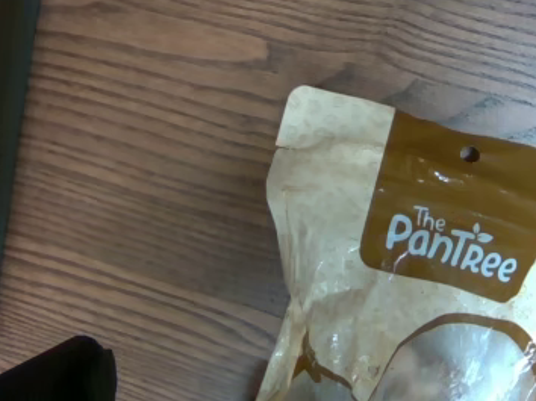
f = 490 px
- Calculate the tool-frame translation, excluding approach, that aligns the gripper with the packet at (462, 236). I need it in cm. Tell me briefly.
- Move 4.6 cm to the right and 2.3 cm down.
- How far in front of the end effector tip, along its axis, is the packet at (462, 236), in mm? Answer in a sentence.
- Along the tool axis, the packet at (462, 236) sits beyond the tool tip by 88 mm.
